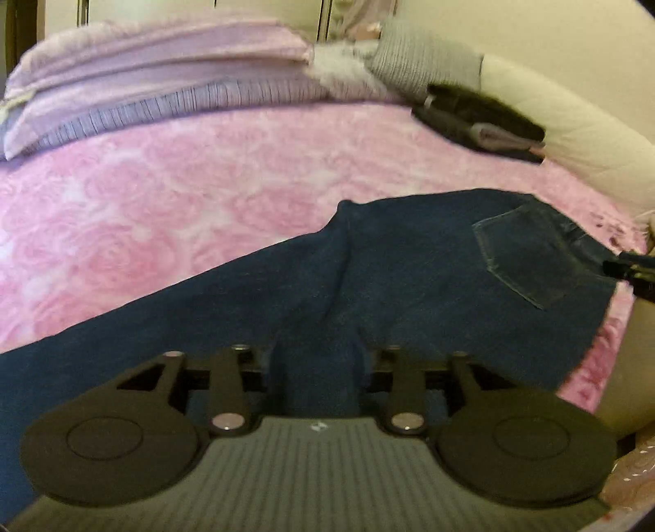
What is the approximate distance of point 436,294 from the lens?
8.24 inches

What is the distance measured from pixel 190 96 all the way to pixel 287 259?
1.679ft

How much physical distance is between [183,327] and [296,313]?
6.9cm

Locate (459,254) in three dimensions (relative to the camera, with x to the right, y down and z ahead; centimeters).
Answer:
(12.2, -0.4, 24.2)

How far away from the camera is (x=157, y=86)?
0.478 m

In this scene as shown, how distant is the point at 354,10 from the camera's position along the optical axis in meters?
1.385

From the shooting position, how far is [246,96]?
0.587 meters

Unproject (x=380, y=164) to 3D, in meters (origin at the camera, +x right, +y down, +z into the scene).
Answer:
(0.099, -0.147, 0.453)

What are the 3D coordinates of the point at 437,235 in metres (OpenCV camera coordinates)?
(0.107, -0.021, 0.258)

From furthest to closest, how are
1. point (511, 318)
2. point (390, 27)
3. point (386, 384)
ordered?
point (390, 27), point (511, 318), point (386, 384)

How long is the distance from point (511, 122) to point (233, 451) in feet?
2.603

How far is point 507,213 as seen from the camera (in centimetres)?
29.3

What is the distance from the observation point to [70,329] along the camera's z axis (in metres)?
0.144

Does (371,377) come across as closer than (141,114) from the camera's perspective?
Yes

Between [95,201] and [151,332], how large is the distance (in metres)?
0.248

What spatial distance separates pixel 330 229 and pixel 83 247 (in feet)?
0.782

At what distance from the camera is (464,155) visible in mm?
558

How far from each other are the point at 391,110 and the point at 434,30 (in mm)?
874

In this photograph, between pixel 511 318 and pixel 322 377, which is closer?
pixel 322 377

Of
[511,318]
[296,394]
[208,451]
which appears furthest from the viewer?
[511,318]

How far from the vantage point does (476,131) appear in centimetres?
57.9

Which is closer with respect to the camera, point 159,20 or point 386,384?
point 386,384

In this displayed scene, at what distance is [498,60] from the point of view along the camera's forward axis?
0.813 meters
